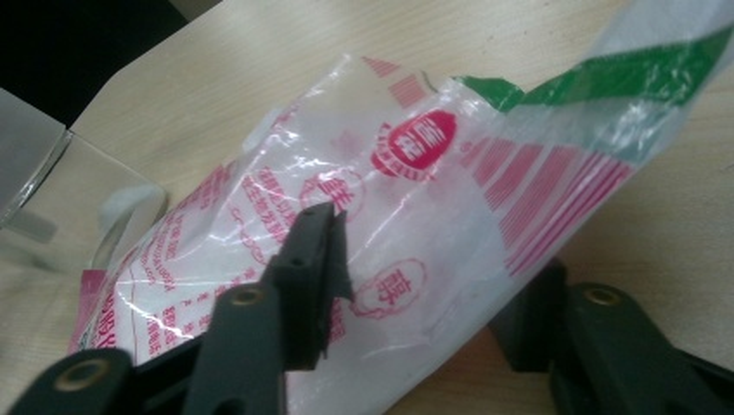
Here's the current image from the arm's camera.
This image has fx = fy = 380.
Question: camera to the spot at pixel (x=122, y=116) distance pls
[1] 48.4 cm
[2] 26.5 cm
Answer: 1

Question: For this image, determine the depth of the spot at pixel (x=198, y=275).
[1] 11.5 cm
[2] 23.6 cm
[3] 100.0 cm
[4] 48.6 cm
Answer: 1

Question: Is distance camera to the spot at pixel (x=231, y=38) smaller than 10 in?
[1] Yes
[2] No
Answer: 2

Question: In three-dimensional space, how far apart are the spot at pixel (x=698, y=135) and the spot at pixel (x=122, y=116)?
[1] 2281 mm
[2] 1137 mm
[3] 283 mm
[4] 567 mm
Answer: 4

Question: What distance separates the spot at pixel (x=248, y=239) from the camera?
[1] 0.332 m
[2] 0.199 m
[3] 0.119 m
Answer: 3

